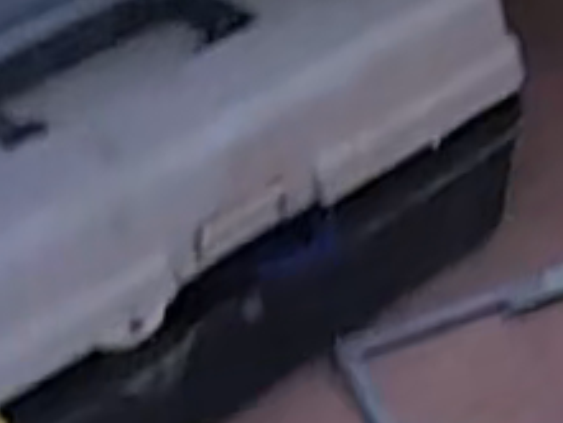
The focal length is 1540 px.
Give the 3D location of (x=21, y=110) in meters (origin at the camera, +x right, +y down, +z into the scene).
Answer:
(-0.117, -0.045, 0.695)

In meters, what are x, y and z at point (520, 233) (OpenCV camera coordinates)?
(0.128, 0.012, 0.822)

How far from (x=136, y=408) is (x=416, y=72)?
0.198 metres

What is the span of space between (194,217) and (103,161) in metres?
0.048

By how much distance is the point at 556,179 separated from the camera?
85.0cm

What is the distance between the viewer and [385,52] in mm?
693

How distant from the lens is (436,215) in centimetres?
77.5

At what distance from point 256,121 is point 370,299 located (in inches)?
5.40

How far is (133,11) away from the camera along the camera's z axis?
759mm

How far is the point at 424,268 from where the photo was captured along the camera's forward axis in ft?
2.580

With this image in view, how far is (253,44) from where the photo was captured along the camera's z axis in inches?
28.15

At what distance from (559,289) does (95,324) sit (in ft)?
0.872

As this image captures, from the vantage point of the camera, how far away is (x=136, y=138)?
0.658m

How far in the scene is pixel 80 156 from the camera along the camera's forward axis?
0.655 metres

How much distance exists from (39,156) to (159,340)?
0.096 meters

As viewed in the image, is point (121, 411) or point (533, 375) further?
point (533, 375)

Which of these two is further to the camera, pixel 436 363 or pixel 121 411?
pixel 436 363

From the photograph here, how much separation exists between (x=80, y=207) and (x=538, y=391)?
10.09 inches

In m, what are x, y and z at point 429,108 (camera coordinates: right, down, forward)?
(0.070, -0.049, 0.726)

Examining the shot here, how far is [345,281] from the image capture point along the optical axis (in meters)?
0.743
